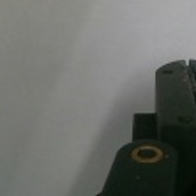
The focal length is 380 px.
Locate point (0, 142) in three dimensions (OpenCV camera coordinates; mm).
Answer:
(-28, 13, 121)

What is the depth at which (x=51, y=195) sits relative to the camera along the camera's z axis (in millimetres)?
114

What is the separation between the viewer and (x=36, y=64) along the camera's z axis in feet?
0.411

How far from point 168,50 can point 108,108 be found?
0.087 ft

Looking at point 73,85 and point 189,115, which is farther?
point 73,85

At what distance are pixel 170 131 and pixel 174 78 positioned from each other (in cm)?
1.8

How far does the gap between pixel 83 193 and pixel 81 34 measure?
0.162ft

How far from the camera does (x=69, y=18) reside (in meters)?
0.128

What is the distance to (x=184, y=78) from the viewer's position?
0.292 feet

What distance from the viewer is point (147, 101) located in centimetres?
11.7

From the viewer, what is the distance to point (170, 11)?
124 millimetres

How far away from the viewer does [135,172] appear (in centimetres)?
6.7

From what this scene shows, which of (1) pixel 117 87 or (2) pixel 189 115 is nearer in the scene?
(2) pixel 189 115

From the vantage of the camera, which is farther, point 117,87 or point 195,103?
point 117,87

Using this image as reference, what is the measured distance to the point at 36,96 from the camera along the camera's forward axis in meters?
0.123

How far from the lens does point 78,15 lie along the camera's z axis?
12.8 centimetres

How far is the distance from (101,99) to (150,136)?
0.039 m

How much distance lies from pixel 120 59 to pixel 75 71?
0.015 m

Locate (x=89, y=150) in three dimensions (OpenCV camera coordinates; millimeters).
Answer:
(-2, 15, 116)

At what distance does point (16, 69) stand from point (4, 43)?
10 millimetres

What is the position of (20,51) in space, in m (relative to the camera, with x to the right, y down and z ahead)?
(-0.024, -0.015, 0.127)
